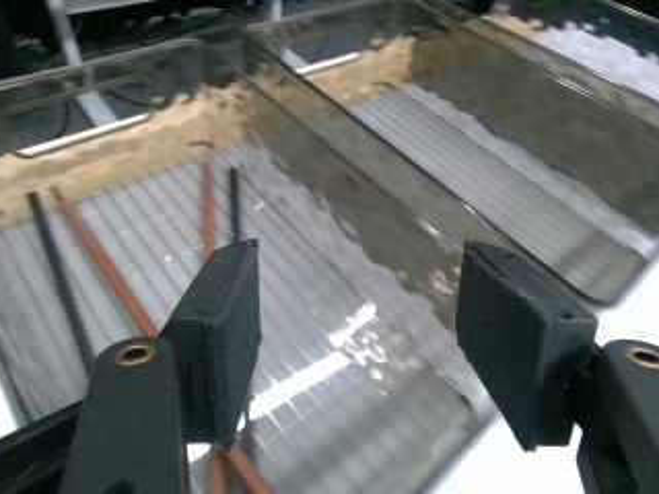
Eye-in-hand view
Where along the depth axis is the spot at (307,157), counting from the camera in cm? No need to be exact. 23 cm
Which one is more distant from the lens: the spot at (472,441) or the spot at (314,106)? The spot at (314,106)
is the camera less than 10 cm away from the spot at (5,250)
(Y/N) N
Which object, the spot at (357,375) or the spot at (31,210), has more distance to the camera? The spot at (31,210)
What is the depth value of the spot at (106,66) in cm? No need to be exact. 24 cm
